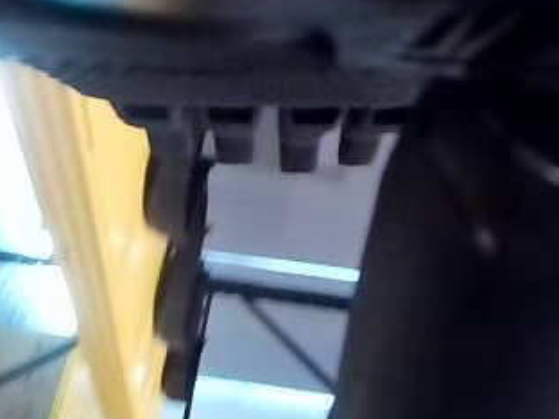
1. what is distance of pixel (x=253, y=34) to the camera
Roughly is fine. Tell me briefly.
Measured from the camera, pixel (x=253, y=34) is 0.05 meters away.
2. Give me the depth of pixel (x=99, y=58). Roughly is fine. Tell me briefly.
The estimated depth of pixel (x=99, y=58) from the camera is 0.06 meters.
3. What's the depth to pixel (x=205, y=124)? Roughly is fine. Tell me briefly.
Along the camera's viewing axis, pixel (x=205, y=124) is 0.10 meters out.
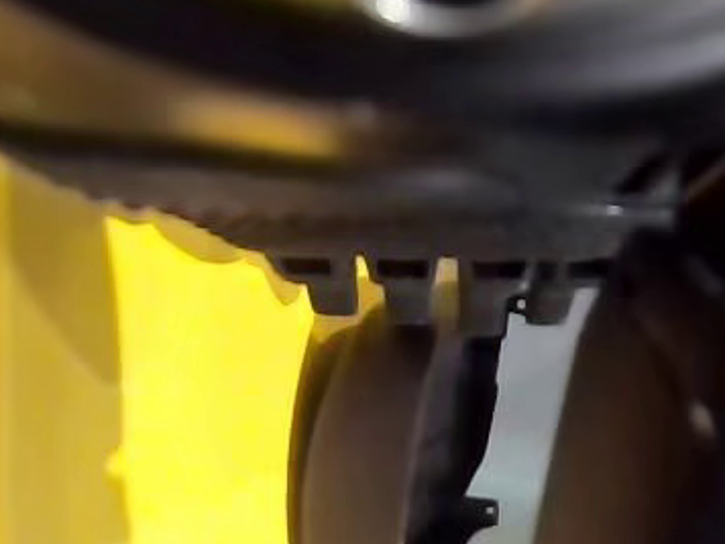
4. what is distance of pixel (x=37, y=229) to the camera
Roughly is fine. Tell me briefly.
Measured from the camera, pixel (x=37, y=229) is 0.11 meters away.
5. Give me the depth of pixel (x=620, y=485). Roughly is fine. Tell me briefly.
The estimated depth of pixel (x=620, y=485) from the camera is 0.05 meters.
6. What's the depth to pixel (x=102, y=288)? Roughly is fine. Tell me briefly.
Along the camera's viewing axis, pixel (x=102, y=288) is 0.13 meters out.
